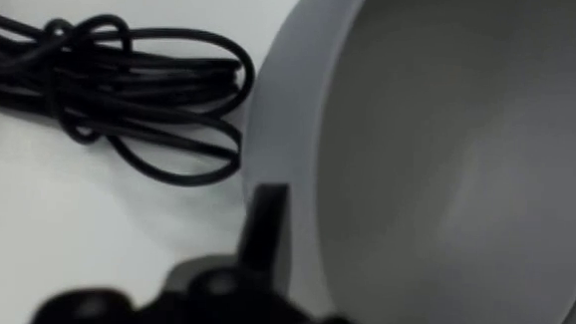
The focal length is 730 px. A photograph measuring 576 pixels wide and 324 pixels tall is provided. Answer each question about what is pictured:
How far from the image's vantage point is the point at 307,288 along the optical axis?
0.208m

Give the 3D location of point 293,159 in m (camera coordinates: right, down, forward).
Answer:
(0.002, -0.001, 0.201)

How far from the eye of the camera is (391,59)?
12.01 inches

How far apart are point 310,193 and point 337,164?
0.373 feet

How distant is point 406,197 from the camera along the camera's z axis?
317 mm

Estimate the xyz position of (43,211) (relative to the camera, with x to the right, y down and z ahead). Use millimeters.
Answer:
(-99, 20, 310)

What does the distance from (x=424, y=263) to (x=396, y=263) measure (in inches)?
0.48

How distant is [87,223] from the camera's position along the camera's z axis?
0.311 m

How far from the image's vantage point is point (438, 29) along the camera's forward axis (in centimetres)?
30.1

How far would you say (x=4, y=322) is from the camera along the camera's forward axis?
303 millimetres

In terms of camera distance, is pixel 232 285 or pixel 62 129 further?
pixel 62 129

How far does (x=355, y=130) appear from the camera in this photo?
0.310 metres

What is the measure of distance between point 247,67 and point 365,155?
62 mm

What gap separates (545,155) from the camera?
0.306 m

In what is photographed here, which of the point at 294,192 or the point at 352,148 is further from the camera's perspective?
the point at 352,148

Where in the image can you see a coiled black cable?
(72, 77)

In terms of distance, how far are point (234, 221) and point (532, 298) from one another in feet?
0.421
